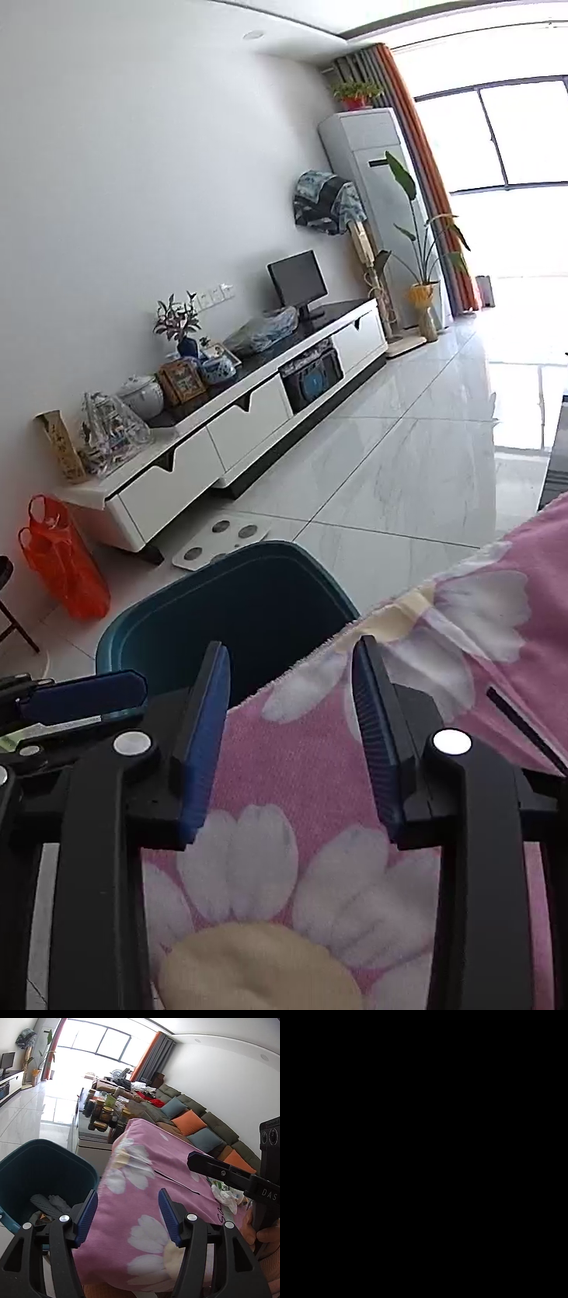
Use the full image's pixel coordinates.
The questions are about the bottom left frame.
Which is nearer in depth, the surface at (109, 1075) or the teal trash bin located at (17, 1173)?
The teal trash bin located at (17, 1173).
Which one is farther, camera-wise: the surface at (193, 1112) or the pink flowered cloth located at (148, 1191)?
The surface at (193, 1112).
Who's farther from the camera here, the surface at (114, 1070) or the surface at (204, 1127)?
The surface at (114, 1070).
